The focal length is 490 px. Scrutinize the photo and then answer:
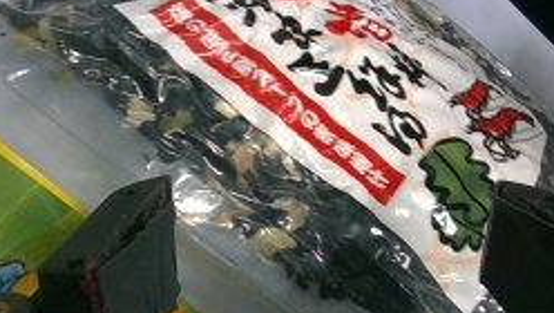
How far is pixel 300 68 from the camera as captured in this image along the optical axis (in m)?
0.13

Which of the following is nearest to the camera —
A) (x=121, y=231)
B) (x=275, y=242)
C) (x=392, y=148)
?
(x=121, y=231)

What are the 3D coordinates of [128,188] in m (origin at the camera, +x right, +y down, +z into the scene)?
(-0.025, 0.006, 0.083)

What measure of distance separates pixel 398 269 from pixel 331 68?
0.06 meters

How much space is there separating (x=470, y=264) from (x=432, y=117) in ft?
0.15

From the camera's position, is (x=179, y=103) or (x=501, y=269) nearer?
(x=501, y=269)

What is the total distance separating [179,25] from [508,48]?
0.652 feet

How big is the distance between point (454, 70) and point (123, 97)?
108mm

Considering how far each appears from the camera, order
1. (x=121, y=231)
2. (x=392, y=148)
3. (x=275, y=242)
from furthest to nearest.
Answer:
(x=392, y=148), (x=275, y=242), (x=121, y=231)

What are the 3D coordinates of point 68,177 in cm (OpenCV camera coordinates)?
(-4.9, 0.5, 11.5)

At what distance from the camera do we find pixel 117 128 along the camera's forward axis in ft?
0.42

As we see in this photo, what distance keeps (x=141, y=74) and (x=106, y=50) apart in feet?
0.03

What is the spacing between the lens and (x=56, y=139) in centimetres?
11.9

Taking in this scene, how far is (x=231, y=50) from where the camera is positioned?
12.9 centimetres

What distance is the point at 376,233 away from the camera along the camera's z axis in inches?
4.46

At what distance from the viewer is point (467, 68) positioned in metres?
0.17

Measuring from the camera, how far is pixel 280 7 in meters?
0.15

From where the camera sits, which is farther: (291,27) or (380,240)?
(291,27)

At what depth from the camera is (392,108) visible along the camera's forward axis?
0.455ft

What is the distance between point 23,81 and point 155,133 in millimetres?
37

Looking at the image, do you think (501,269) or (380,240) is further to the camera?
(380,240)

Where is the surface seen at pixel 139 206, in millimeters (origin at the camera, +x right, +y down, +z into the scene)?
(-22, 8, 76)

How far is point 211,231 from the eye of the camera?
0.12 metres
